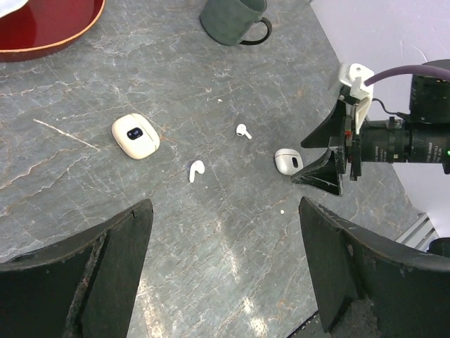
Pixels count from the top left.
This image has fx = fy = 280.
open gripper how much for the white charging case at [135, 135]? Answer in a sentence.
It measures about 1.7 inches.

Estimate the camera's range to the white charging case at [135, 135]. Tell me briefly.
Estimated at 12.3 inches.

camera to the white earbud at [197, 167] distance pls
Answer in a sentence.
I'd say 14.3 inches.

